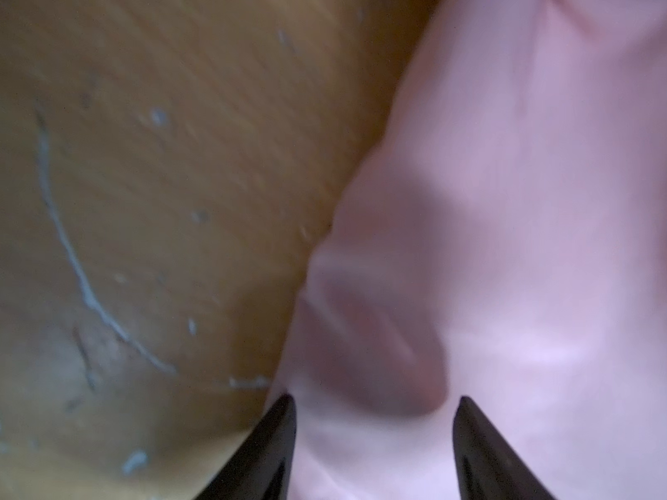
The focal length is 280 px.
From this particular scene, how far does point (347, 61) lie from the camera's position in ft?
0.30

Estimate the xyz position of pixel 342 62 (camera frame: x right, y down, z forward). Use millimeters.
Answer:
(4, -57, 93)

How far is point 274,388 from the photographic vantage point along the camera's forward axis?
0.10 metres

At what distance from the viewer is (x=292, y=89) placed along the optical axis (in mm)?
90

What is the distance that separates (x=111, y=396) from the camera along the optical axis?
0.09 metres

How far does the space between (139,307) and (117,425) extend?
3.3cm

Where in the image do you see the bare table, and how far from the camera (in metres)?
(132, 216), 0.085 metres

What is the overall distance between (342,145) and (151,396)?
94mm

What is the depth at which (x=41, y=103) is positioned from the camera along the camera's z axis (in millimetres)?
78

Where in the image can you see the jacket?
[565, 260]

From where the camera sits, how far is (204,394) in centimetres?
9.5

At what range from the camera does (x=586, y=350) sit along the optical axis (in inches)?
3.45

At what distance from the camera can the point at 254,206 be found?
92mm

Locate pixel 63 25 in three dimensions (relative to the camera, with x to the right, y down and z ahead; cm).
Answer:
(-6.3, -5.0, 7.7)

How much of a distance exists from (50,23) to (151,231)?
4.8 cm
